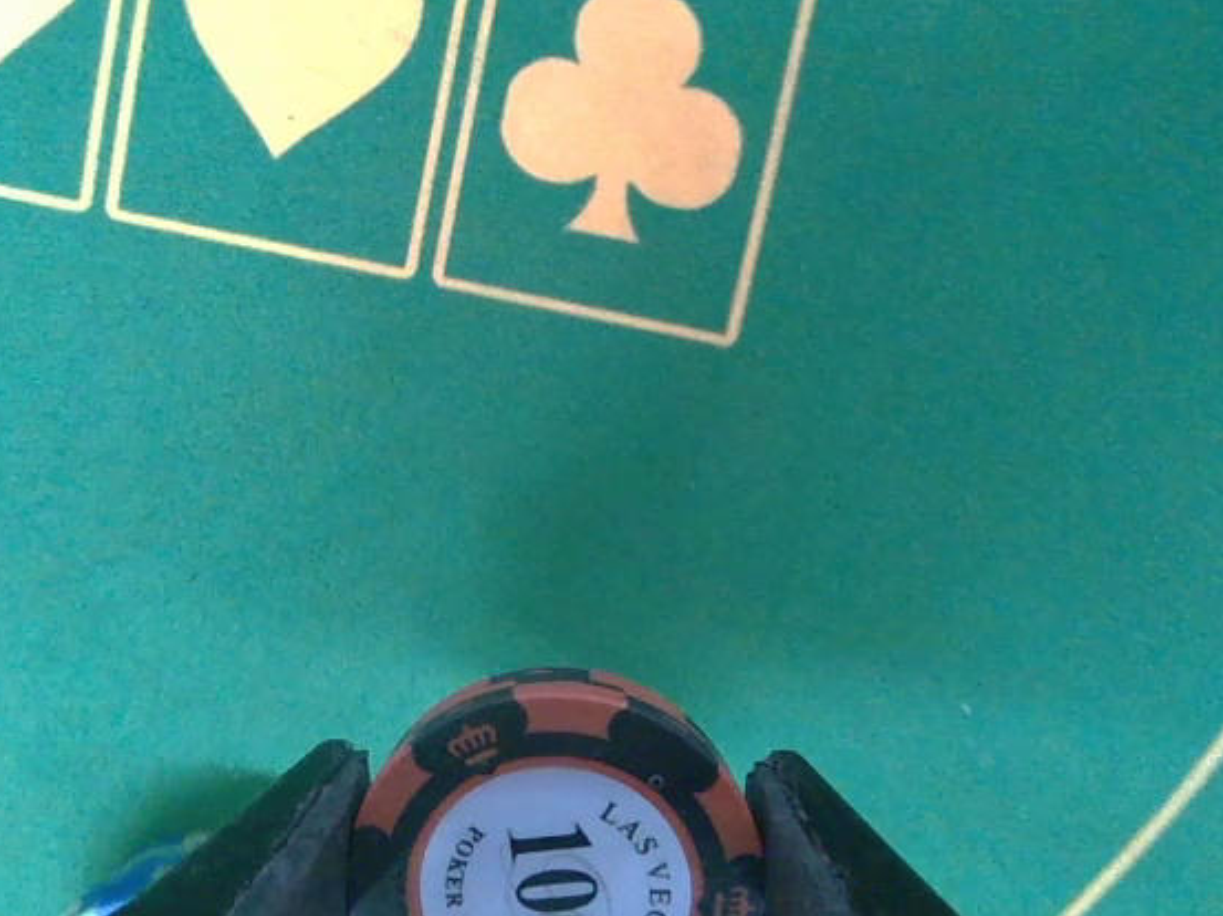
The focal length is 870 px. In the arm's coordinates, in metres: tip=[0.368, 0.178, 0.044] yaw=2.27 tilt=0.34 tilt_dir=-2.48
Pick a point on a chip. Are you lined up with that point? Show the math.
Chip: pixel (560, 866)
Where the gripper would land: (563, 796)
Offset right in the image ≈ 0.000 m
Offset up in the image ≈ 0.003 m
Image right, in the arm's axes = (cos(yaw), sin(yaw)) = (cos(2.27), sin(2.27)) = (-0.644, 0.765)
Image up, in the arm's axes = (-sin(yaw), cos(yaw)) = (-0.765, -0.644)
Move = offset right · image right + offset up · image up = 0.000 · (-0.644, 0.765) + 0.003 · (-0.765, -0.644) = (-0.002, -0.002) m
Goal = tip + move = (0.368, 0.178) + (-0.002, -0.002) = (0.366, 0.176) m
Distance to move = √((-0.002)² + (-0.002)²) = 0.003 m
Lined up (within 0.02 m)? 0.003 < 0.02, so yes
